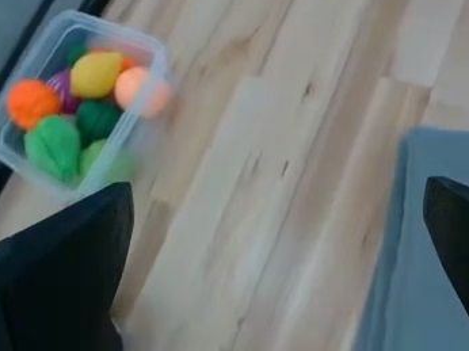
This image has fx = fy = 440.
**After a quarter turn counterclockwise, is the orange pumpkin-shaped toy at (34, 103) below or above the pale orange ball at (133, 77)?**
below

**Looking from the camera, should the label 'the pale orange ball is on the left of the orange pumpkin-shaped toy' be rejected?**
yes

